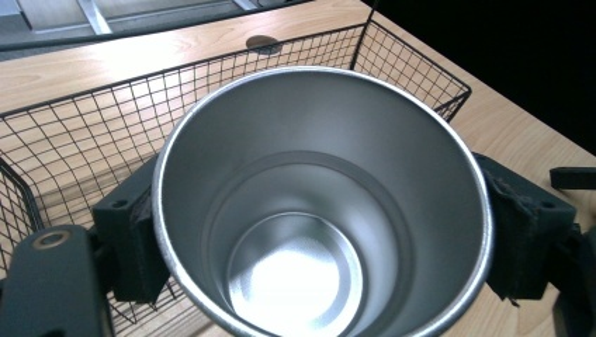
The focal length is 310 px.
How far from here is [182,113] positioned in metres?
0.32

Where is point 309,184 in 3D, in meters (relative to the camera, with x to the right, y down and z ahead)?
(0.004, 0.006, 0.112)

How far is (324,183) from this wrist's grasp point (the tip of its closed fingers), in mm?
3

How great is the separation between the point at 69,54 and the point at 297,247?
1.289ft

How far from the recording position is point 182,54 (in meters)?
0.38

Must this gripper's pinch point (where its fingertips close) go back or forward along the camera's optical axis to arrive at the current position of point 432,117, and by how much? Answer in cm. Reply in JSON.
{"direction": "back", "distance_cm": 2.7}

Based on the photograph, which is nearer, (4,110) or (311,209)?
(311,209)

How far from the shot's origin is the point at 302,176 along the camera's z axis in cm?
11.0

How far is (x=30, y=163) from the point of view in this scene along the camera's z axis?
26.1 centimetres

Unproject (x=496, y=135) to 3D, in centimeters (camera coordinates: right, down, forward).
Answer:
(24.9, -4.2, 38.0)

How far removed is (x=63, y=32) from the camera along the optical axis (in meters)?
1.37

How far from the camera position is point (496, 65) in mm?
626

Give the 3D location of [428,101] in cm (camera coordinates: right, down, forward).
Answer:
(17.0, -8.8, 39.8)

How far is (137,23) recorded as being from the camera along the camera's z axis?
1476 millimetres

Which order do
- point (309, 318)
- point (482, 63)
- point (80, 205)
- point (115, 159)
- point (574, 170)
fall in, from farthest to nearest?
point (482, 63) → point (574, 170) → point (115, 159) → point (80, 205) → point (309, 318)

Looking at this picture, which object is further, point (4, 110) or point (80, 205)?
point (4, 110)

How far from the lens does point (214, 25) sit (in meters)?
0.44

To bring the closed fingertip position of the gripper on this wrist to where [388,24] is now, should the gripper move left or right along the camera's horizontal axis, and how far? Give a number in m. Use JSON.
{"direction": "right", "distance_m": 0.145}

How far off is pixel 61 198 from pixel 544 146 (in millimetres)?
523

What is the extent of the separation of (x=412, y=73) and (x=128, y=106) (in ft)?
1.20

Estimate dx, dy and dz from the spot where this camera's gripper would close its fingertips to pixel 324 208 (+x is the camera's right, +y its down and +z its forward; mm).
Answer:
(0, 13, 5)

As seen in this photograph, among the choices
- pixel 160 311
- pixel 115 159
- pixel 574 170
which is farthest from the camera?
pixel 574 170

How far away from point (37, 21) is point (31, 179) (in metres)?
1.58

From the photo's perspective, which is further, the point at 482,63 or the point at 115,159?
the point at 482,63

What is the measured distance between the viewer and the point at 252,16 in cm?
46.9

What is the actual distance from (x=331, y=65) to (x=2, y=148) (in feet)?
1.18

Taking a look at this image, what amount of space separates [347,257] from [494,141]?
350 mm
